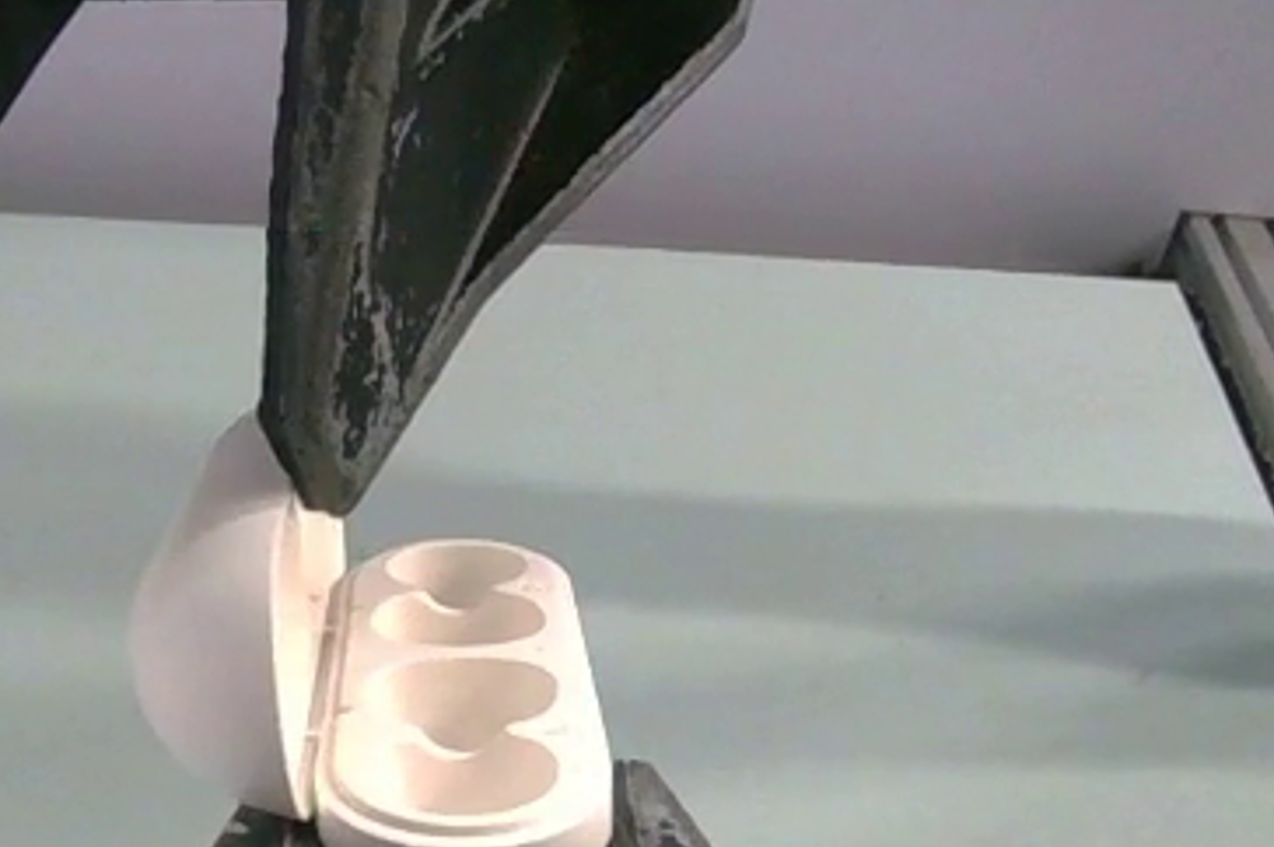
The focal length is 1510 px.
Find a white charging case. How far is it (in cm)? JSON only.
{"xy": [372, 694], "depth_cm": 12.2}
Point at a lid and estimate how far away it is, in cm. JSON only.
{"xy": [236, 582], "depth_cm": 11.8}
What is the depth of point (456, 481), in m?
0.654
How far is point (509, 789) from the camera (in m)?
0.114
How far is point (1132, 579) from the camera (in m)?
0.623
